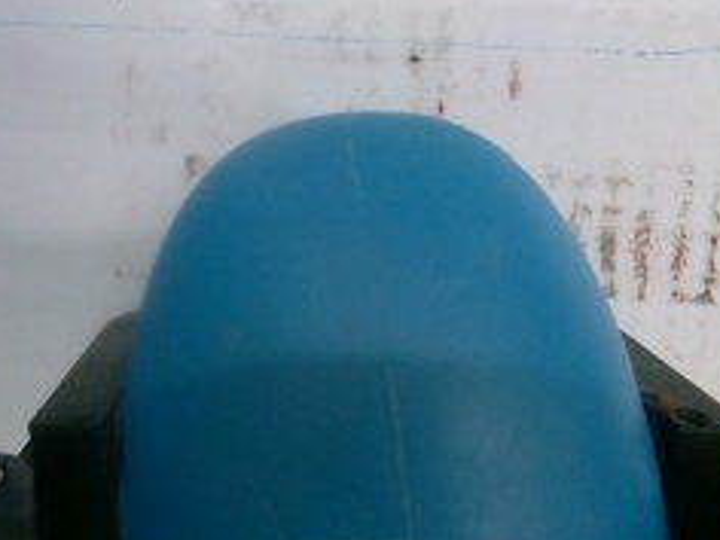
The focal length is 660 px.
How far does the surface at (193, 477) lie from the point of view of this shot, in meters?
0.07 meters, roughly.
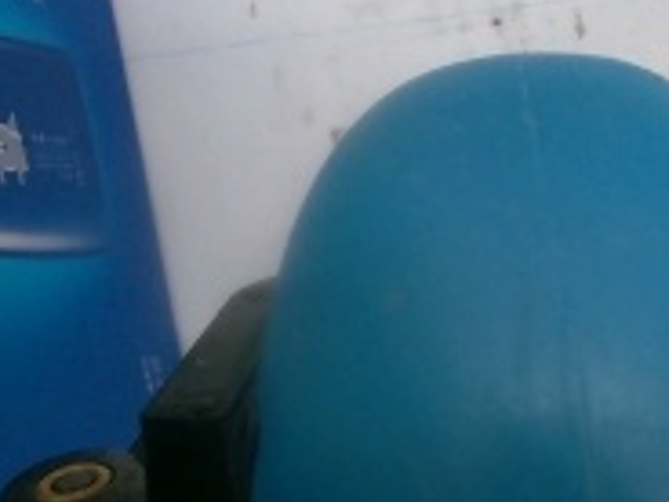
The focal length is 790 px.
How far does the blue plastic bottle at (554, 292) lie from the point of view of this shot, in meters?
0.07 meters, roughly.
